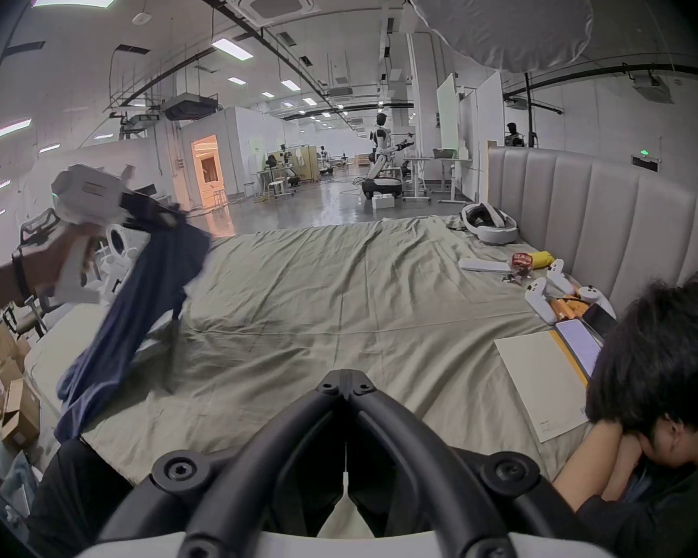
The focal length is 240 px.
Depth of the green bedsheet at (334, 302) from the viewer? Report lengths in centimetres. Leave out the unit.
55.1

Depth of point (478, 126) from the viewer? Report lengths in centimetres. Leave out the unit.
259.2

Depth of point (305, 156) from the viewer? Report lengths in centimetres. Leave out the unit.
659.4

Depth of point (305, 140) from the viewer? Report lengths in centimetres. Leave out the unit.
669.8

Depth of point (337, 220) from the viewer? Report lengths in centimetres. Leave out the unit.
330.5

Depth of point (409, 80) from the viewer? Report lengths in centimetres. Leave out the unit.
542.2

